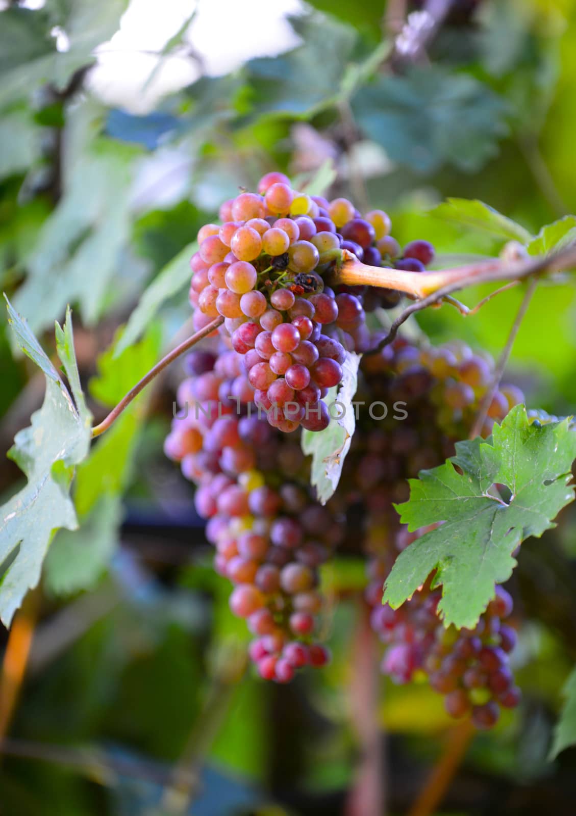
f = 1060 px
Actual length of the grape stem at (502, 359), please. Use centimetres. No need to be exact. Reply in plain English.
Best guess, 7 centimeters.
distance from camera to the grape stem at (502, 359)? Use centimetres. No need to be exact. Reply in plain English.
44 centimeters.
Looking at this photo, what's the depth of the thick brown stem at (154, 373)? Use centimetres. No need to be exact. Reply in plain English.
The camera is 39 centimeters from the thick brown stem at (154, 373).
